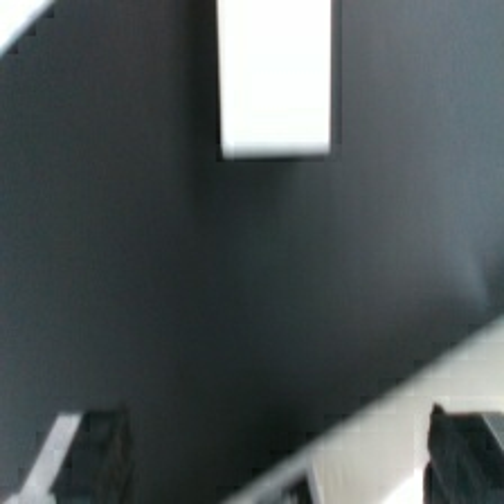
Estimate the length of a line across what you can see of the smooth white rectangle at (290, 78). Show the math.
Real span ≈ 3.0 cm
Endpoints: (219, 78), (329, 78)
Span in the image = 329 − 219 = 110 px
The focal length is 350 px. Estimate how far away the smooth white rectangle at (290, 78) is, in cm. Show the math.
Distance from the camera = focal length × real span / span in the image = 350 × 3.0 / 110 = 9.5 cm
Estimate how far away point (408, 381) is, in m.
0.136
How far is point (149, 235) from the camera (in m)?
0.129
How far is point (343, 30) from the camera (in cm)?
12.5
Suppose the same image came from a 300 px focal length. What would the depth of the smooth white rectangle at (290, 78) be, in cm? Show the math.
Distance from the camera = focal length × real span / span in the image = 300 × 3.0 / 110 = 8.2 cm
